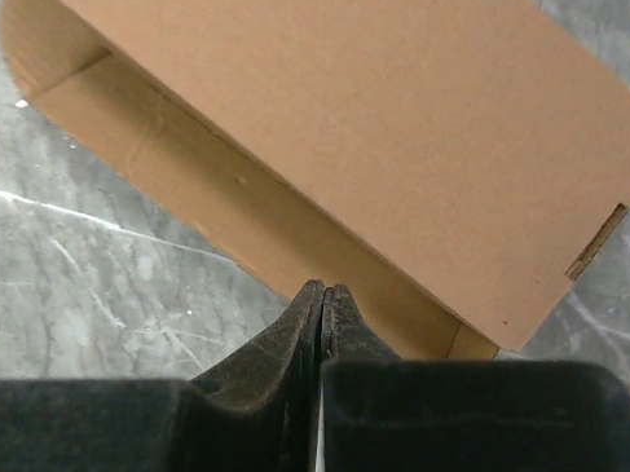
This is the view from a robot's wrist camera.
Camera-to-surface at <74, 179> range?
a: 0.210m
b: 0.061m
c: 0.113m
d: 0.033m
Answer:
a
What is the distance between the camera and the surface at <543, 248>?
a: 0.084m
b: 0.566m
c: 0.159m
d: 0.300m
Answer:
c
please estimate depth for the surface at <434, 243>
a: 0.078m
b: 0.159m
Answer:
b
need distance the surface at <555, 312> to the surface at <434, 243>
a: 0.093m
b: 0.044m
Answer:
a
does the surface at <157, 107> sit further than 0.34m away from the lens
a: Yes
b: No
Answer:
b
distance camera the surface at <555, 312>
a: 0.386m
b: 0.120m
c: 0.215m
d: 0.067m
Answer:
c
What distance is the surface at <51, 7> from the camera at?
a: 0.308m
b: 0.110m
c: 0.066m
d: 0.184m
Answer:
d
